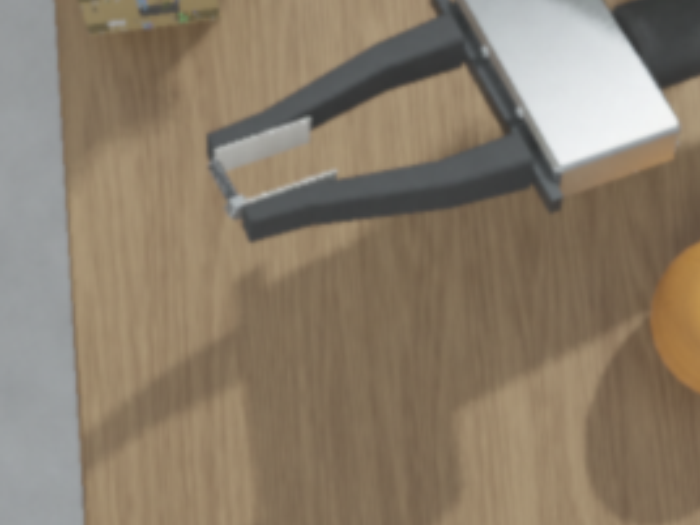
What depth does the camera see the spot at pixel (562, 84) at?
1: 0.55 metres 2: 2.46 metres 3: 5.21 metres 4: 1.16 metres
4
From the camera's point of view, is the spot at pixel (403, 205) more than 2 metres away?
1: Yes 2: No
2
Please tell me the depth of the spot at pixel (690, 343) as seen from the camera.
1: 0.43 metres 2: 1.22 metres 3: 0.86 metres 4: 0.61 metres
2
